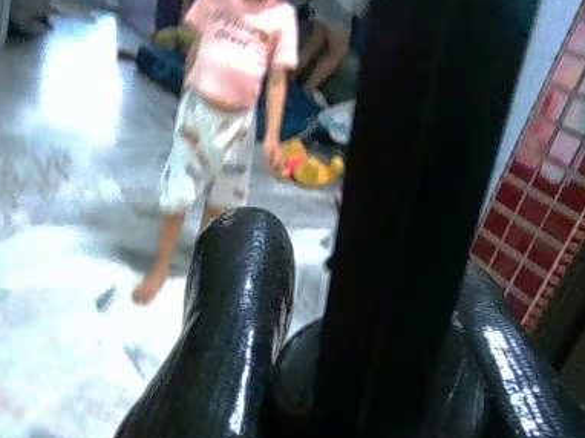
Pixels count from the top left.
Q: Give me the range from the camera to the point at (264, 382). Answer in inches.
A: 2.6 in.
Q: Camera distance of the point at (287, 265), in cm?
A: 9.1 cm.
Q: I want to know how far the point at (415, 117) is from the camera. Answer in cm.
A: 5.8 cm.
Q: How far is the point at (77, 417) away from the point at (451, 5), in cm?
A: 130.6 cm.
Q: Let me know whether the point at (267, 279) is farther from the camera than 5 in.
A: No.
